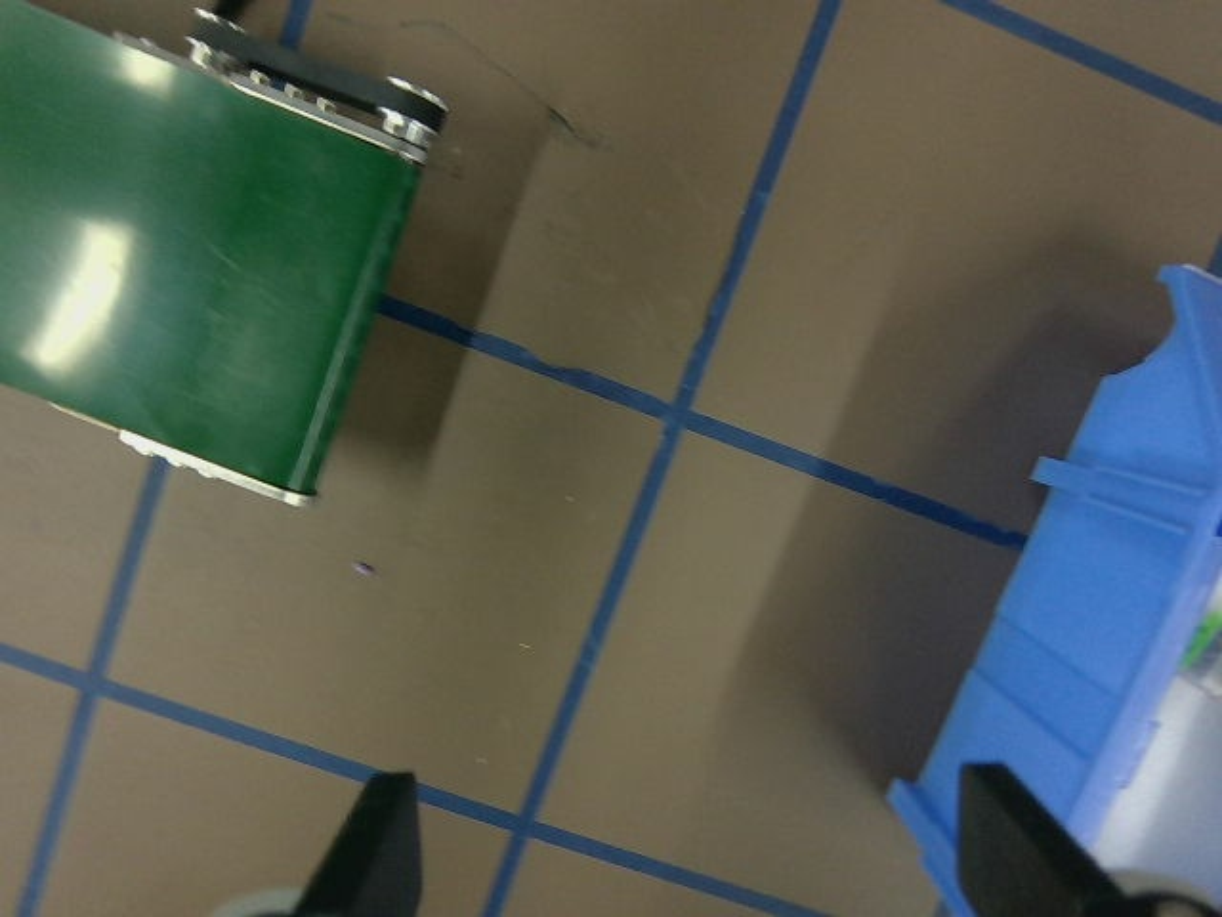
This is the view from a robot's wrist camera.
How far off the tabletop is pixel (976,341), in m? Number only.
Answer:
0.000
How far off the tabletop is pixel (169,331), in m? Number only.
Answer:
0.071
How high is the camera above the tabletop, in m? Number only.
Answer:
0.450
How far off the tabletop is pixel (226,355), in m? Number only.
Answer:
0.070
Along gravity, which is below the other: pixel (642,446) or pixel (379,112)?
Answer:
pixel (642,446)
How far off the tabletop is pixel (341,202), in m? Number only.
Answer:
0.068
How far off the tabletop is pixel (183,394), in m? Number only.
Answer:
0.072
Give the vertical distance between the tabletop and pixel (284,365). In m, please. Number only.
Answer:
0.070
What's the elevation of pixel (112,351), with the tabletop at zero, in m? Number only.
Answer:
0.071
